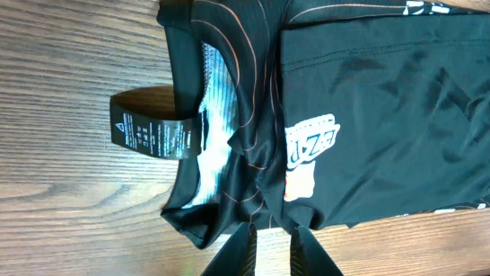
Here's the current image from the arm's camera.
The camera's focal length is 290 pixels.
### Check the distance from my fingertips to the black care label. (Unit: centimeters) Leave out the unit.
9.2

### How far sideways must you move the gripper to be aligned with the fabric at (377, 137)? (Unit: centimeters) Leave out the unit. Count right as positive.
7.2

### How far must you still advance to be level with the fabric at (377, 137)? (Unit: centimeters) Leave out the unit.
11.1

